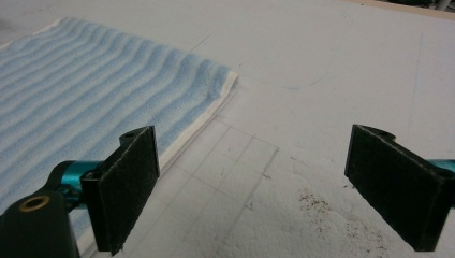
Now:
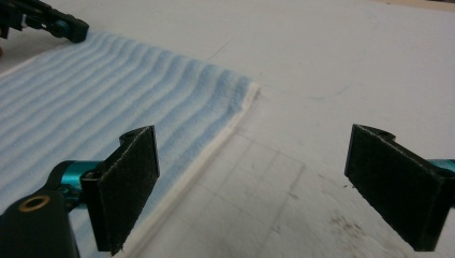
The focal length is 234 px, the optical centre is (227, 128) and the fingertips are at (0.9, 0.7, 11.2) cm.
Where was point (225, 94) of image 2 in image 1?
[204, 82]
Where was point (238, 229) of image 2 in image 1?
[213, 207]
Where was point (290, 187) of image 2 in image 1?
[263, 168]
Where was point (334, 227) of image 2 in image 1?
[302, 203]
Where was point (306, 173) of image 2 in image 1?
[279, 156]
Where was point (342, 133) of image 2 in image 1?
[315, 120]
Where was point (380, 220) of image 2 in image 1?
[345, 198]
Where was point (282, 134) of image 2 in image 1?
[258, 120]
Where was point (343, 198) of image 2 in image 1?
[313, 177]
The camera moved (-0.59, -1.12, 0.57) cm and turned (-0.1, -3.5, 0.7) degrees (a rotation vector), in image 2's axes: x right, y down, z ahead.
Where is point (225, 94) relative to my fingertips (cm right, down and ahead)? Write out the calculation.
Match in image 1: (204, 82)
Lens distortion: small
With the camera's turn undone = (204, 82) rotated by (0.1, 3.5, -0.7) degrees = (218, 82)
Disparity in y = 82 − 94 = -12 px
Pixels from centre = 82 − 128 = -46 px
Depth = (focal length × move down − pixels from centre × move ahead) / disparity = (234 × (-1.12) − (-46) × 0.57) / (-12) = (-262.08 − (-26.22)) / (-12) = -235.86 / (-12) = 19.7 cm
Right of the camera = (x − centre x) × depth / focal length = (225 − 227) × 19.7 / 234 = -0.2 cm
Down from the camera = (y − centre y) × depth / focal length = (94 − 128) × 19.7 / 234 = -2.9 cm
From the fingertips = (right, down, depth) − fingertips = (-0.2, -2.9, 19.7) − (0.9, 0.7, 11.2) = (-1.1, -3.6, 8.5) cm
Is that point where the fingertips would close? no
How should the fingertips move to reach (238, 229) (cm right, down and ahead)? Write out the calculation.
Match in image 1: (213, 207)
Lens distortion: small
With the camera's turn undone = (213, 207) rotated by (0.1, 3.5, -0.7) degrees = (228, 206)
Disparity in y = 206 − 229 = -23 px
Pixels from centre = 206 − 128 = 78 px
Depth = (focal length × move down − pixels from centre × move ahead) / disparity = (234 × (-1.12) − 78 × 0.57) / (-23) = (-262.08 − 44.46) / (-23) = -306.54 / (-23) = 13.3 cm
Right of the camera = (x − centre x) × depth / focal length = (238 − 227) × 13.3 / 234 = 0.6 cm
Down from the camera = (y − centre y) × depth / focal length = (229 − 128) × 13.3 / 234 = 5.7 cm
From the fingertips = (right, down, depth) − fingertips = (0.6, 5.7, 13.3) − (0.9, 0.7, 11.2) = (-0.3, 5.0, 2.1) cm
Is that point where the fingertips would close? no
